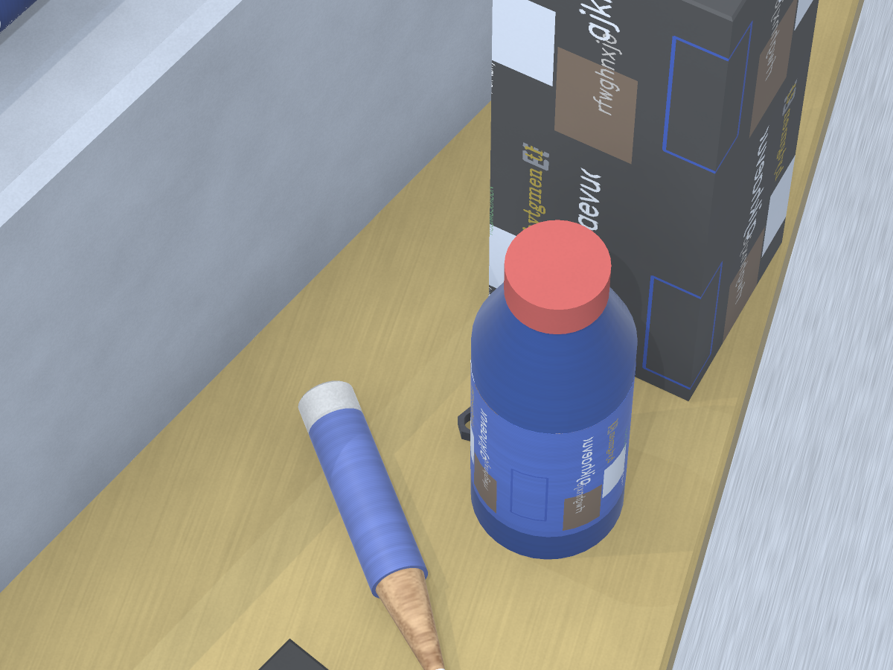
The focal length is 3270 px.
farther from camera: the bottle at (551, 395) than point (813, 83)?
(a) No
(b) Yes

a

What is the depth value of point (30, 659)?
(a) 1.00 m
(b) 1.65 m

a

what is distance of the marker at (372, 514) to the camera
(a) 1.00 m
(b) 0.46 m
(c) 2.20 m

a

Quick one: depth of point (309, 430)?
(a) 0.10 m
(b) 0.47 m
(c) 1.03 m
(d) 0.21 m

c

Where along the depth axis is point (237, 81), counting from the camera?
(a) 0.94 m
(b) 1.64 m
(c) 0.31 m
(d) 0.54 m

a

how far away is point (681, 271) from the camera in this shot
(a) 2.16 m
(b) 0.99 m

b

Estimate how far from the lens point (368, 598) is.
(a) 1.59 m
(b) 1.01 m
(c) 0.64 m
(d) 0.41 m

b

